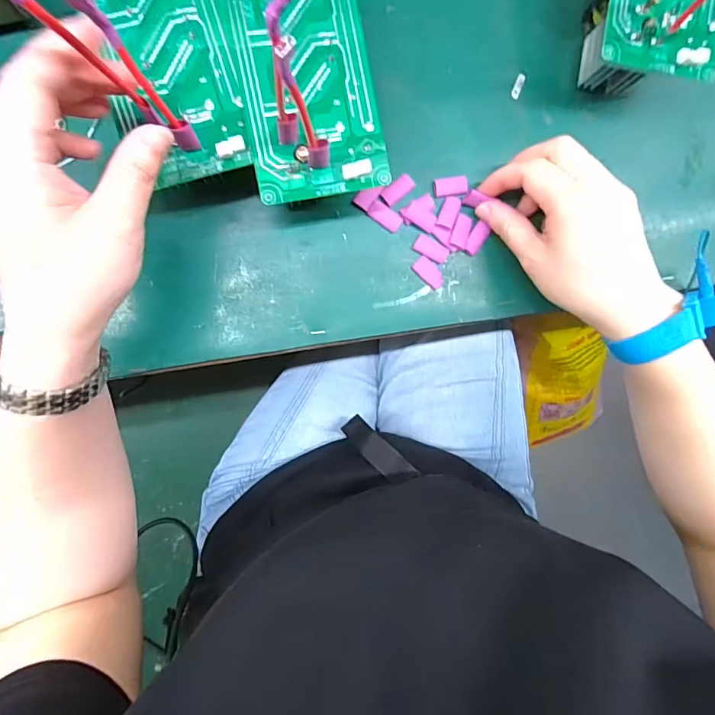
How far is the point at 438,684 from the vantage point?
176 mm

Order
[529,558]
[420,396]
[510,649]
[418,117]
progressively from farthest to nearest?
[420,396] → [418,117] → [529,558] → [510,649]

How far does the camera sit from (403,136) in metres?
0.314

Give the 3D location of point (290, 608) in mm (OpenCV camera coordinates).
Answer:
(-32, 120, 212)

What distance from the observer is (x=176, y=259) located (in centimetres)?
29.9

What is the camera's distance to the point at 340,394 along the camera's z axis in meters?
0.499

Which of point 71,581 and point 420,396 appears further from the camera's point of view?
point 420,396

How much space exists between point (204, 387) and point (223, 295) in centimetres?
83.6

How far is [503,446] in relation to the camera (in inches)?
19.27

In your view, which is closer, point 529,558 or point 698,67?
point 529,558

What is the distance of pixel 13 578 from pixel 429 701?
0.782 feet

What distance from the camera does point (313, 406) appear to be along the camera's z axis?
490mm

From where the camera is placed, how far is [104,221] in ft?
0.611

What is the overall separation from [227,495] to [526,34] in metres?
0.492

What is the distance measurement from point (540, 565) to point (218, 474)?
36.6cm

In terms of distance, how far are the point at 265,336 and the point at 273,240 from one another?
6.9 centimetres

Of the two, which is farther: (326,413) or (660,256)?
(326,413)

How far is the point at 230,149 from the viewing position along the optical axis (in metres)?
0.243

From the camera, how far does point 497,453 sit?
19.16 inches

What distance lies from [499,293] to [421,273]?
6.3 centimetres

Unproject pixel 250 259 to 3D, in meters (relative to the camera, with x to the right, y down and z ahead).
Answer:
(-0.077, -0.070, 0.303)

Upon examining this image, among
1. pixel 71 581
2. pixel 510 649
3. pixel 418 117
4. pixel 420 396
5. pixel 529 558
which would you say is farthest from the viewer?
pixel 420 396

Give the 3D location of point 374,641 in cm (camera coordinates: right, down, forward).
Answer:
(0.7, 12.3, 19.3)
